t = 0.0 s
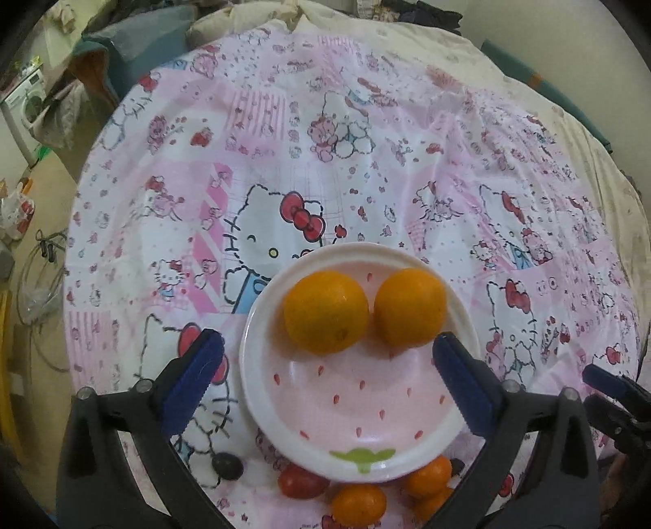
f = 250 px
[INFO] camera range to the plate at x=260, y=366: 6 inches.
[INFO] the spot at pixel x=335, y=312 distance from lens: 6 inches.
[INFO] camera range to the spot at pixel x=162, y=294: 6 inches.
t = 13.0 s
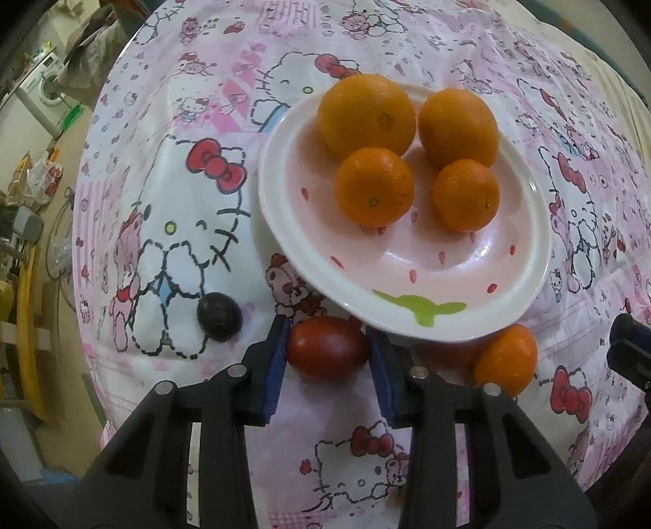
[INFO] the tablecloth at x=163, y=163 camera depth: 5 inches.
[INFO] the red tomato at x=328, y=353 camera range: 4 inches.
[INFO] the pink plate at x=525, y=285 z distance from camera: 4 inches.
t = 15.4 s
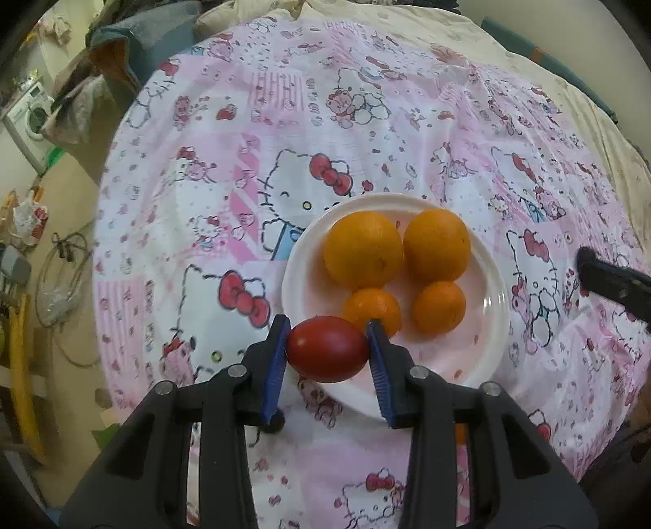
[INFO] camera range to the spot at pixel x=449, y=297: 7 inches.
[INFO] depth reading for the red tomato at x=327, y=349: 4 inches.
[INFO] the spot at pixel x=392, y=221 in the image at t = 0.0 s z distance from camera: 10 inches.
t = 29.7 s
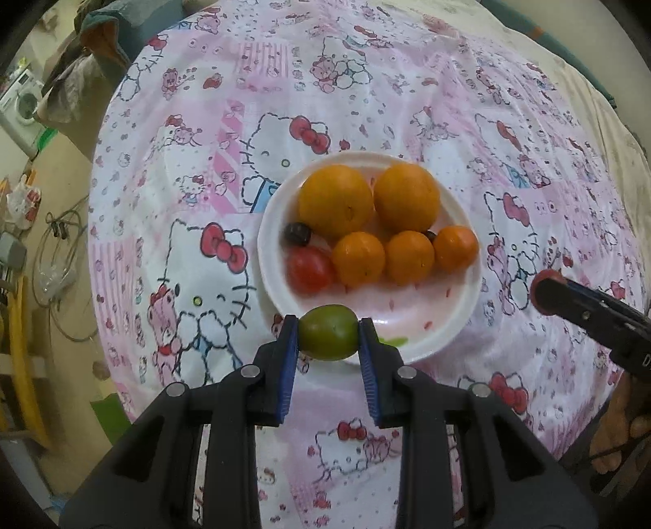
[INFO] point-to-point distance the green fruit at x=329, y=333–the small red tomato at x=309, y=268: 3 inches.
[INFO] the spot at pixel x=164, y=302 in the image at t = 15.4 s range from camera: 7 inches.
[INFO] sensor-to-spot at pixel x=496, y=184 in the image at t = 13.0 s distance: 5 inches.
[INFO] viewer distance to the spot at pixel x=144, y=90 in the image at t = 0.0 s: 8 inches.
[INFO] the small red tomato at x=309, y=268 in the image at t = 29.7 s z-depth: 7 inches.
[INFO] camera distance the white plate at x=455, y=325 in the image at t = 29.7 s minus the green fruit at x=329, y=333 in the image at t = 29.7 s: 3 inches.
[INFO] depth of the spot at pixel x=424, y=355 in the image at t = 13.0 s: 5 inches.
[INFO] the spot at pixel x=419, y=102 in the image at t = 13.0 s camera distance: 7 inches.
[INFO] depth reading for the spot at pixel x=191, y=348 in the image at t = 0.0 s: 3 inches.
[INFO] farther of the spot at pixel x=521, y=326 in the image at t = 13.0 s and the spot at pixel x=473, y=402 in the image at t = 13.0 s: The spot at pixel x=521, y=326 in the image at t = 13.0 s.
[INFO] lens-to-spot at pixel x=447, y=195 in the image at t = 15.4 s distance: 10 inches.
